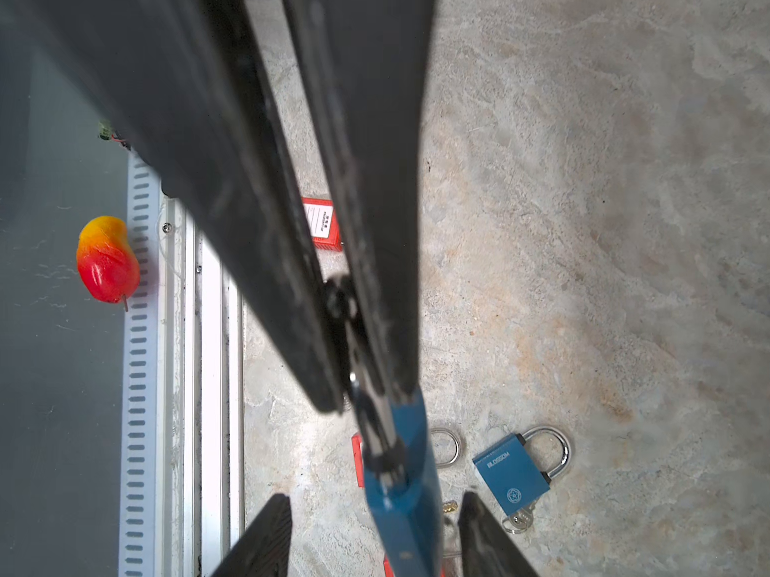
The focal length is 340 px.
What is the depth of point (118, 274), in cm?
31.5
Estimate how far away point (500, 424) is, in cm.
27.7
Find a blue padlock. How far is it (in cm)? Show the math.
Location: (514, 478)
Edges: (494, 495), (570, 448)
Size in pixels = sqrt((570 - 494)^2 + (495 - 448)^2) = 89 px
Actual size ≈ 6.8 cm
Depth = focal length * actual size / size in pixels = 340 * 6.8 / 89 = 26.0 cm
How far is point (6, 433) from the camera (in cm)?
36.9
